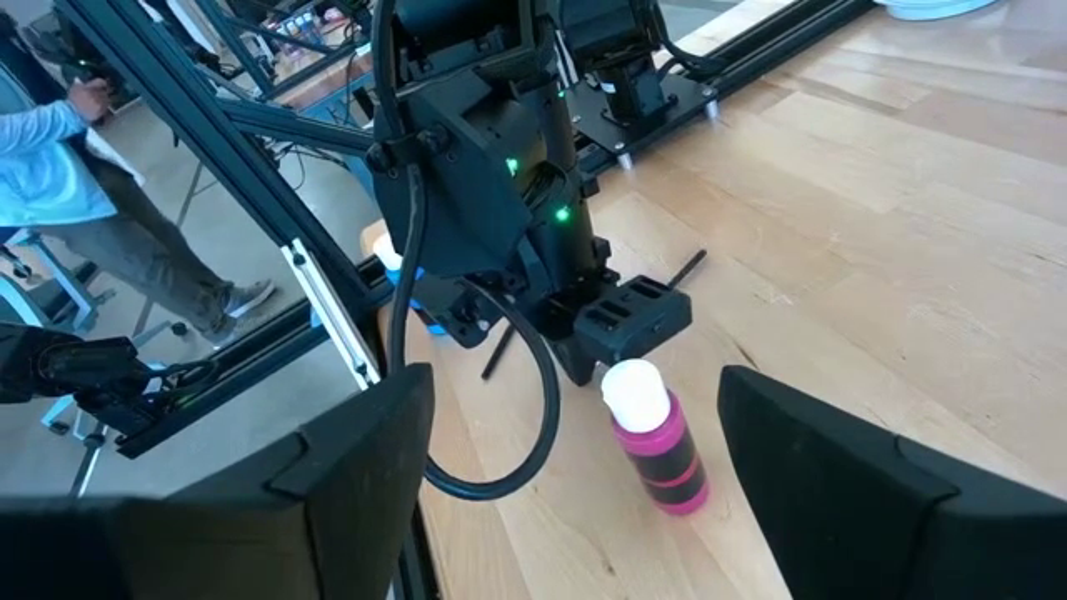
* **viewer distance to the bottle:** 247 mm.
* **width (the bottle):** 33 mm.
